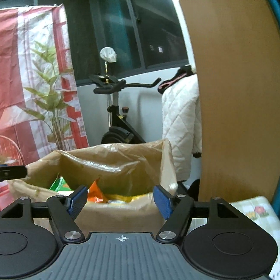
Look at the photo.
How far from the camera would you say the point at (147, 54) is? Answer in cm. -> 139 cm
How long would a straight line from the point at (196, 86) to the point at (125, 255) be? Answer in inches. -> 28 in
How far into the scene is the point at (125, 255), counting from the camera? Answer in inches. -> 2 in
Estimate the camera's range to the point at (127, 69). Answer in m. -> 1.61 m
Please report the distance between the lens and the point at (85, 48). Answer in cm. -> 157 cm
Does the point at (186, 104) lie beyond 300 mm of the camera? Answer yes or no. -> Yes
